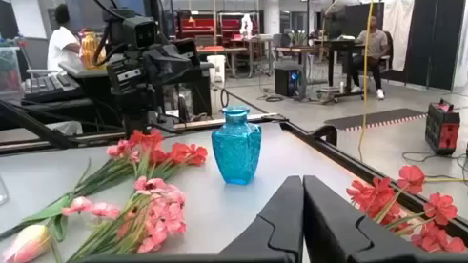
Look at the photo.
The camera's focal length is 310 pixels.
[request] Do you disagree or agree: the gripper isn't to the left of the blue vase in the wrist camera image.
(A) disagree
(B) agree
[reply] B
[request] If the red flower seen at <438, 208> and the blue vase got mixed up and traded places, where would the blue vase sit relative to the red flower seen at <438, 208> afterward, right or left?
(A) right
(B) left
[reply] A
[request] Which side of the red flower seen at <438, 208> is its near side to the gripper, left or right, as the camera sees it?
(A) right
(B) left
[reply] B
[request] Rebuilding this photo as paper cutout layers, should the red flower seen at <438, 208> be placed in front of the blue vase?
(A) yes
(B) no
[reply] A
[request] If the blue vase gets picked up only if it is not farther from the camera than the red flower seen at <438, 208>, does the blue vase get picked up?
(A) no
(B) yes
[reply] A
